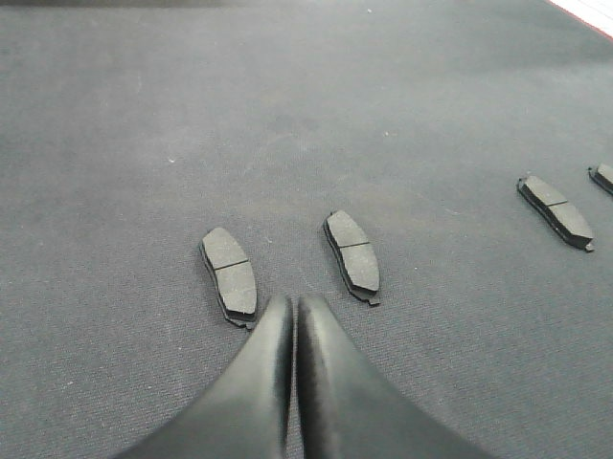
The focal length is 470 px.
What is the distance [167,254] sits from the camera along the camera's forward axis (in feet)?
1.444

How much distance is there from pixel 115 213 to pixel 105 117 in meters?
0.176

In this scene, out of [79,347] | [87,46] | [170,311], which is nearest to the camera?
[79,347]

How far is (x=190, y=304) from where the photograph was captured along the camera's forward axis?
1.324ft

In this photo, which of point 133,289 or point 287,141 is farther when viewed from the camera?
point 287,141

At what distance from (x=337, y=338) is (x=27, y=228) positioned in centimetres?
43.5

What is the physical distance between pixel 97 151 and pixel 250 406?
0.520 meters

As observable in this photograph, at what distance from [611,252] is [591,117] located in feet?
0.969

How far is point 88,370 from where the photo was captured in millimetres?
355

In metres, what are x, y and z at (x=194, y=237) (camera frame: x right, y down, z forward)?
(-0.096, 0.028, 0.458)

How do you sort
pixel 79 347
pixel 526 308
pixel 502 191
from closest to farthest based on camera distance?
pixel 79 347 → pixel 526 308 → pixel 502 191

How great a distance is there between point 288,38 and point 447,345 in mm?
586

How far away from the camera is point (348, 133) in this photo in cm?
61.4

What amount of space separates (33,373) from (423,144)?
48.7 cm

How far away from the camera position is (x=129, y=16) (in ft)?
2.625

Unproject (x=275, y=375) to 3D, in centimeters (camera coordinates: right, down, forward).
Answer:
(-0.4, 3.1, 8.7)

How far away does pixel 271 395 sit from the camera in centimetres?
8.0

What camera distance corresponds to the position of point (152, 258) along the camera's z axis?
43.5 centimetres

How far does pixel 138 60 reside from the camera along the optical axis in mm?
699

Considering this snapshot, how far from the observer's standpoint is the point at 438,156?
59.5cm

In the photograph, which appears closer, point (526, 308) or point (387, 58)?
point (526, 308)

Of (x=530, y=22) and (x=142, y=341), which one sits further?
(x=530, y=22)

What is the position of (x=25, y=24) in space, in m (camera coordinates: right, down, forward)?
(-0.421, -0.289, 0.746)
